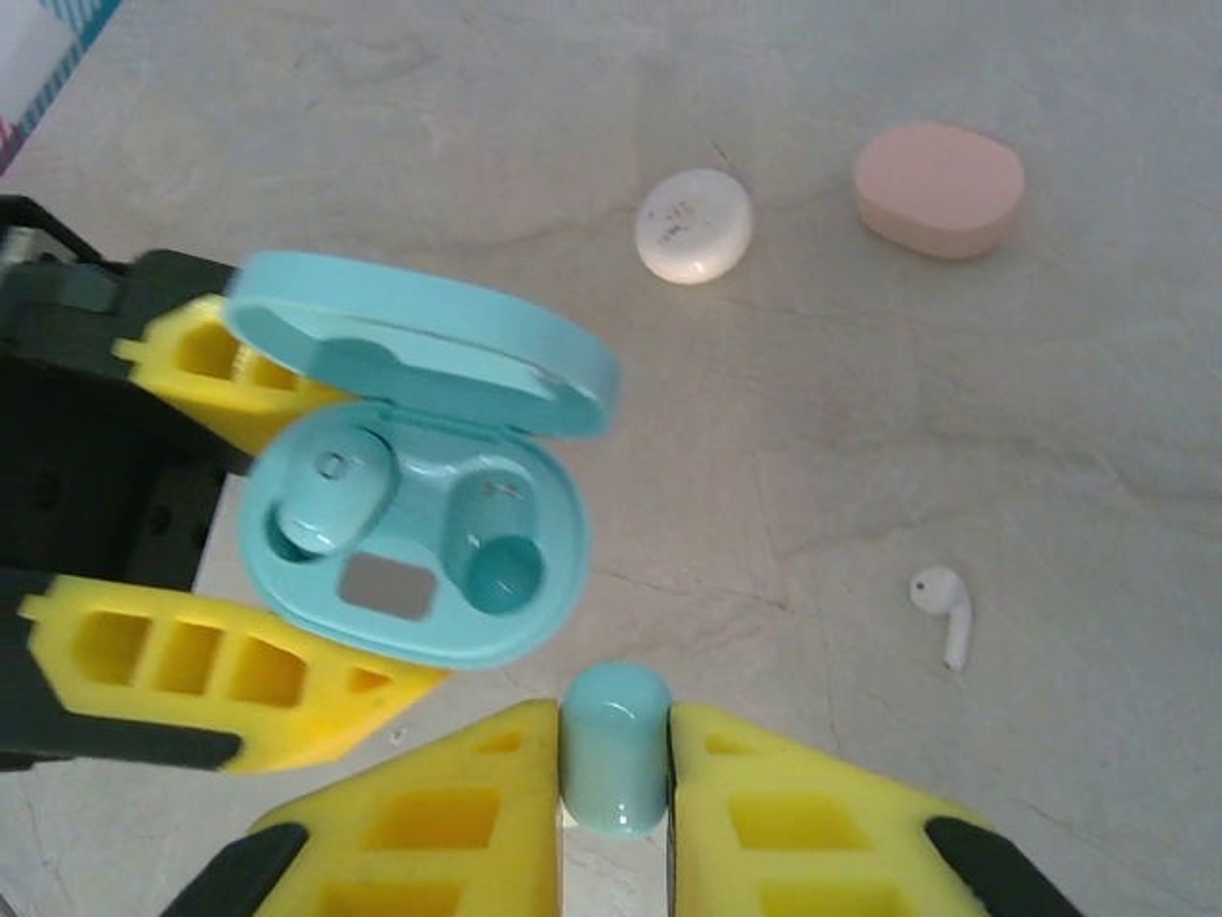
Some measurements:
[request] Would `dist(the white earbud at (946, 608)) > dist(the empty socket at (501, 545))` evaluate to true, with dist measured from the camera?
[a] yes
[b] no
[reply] a
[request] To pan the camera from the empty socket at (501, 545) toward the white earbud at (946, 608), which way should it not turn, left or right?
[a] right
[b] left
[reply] b
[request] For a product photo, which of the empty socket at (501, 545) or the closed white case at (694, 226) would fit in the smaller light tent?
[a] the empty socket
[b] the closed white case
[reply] a
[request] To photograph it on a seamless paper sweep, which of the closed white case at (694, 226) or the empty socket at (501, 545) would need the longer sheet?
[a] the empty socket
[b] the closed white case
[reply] b
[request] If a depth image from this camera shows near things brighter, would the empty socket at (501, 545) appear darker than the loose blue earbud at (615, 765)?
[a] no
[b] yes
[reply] b
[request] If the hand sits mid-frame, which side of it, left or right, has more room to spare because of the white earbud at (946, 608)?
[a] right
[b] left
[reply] b
